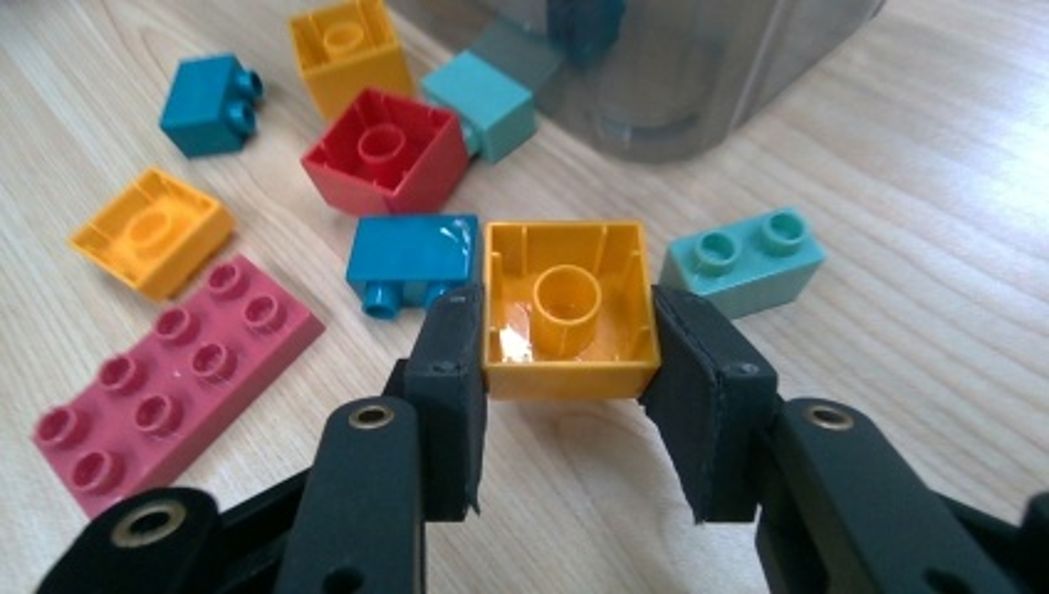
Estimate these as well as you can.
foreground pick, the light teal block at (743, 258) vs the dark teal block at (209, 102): the light teal block
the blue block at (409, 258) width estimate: 3 cm
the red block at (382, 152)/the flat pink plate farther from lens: the red block
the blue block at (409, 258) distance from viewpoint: 13 cm
